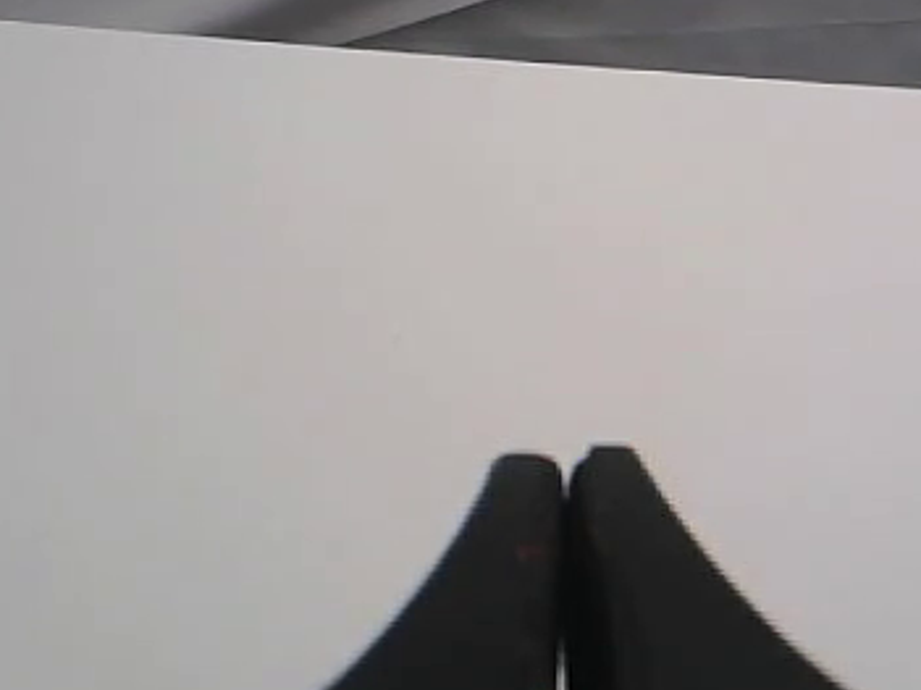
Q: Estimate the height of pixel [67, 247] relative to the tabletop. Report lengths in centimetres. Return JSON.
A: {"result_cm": 0.0}
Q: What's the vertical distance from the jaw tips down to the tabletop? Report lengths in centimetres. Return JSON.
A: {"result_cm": 17.8}
